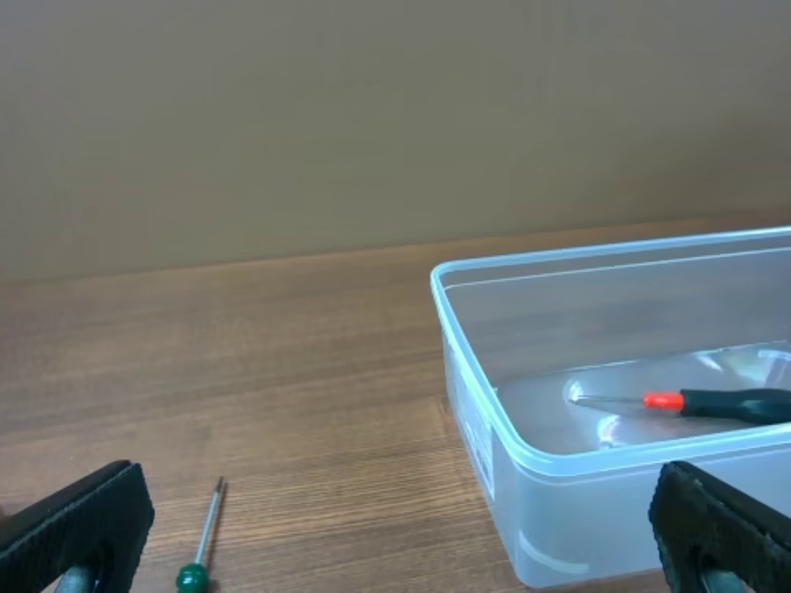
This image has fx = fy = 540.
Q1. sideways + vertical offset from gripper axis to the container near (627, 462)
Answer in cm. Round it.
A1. 8 centimeters to the right, 7 centimeters down

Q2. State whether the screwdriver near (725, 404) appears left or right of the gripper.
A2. right

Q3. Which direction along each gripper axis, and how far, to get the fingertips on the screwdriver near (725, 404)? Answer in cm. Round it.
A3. 21 centimeters to the right, 14 centimeters down, 21 centimeters forward

